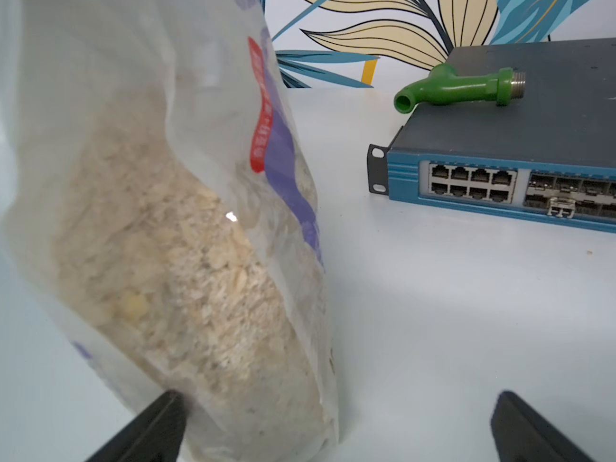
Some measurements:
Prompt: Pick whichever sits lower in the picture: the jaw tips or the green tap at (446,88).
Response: The jaw tips are lower in the picture.

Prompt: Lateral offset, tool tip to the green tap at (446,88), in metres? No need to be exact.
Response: It's 0.10 metres to the right.

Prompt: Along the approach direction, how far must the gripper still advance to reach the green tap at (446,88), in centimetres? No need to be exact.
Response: 24 centimetres ahead.

